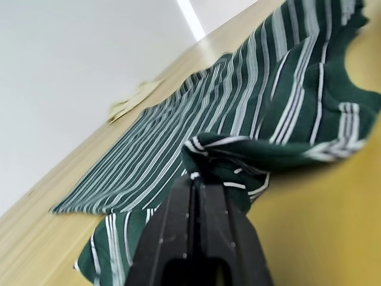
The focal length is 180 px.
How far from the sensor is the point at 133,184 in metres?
0.218

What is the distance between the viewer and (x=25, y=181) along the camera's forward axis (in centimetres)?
50.7

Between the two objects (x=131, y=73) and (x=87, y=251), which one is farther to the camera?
(x=131, y=73)

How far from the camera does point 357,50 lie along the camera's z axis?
0.157 metres

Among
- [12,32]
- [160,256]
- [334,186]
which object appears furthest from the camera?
[12,32]

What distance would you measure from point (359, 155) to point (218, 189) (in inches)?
3.15

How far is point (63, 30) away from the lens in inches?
22.03

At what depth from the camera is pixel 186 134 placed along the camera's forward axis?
0.754 feet

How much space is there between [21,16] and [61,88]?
209 millimetres

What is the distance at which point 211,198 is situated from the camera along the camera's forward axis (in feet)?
0.230

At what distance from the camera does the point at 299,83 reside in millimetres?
161

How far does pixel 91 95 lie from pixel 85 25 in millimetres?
226

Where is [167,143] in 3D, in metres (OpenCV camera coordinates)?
(-0.035, -0.015, 0.244)

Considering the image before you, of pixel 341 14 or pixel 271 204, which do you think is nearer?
pixel 271 204

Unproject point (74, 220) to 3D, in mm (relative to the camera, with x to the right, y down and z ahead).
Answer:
(-155, 86, 236)

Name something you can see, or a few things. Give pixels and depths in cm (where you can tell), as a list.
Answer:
- cloth bunches (227, 157): 10.1 cm
- small pale scrap (133, 98)

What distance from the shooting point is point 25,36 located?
49.5cm

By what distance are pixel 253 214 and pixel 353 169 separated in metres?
0.056
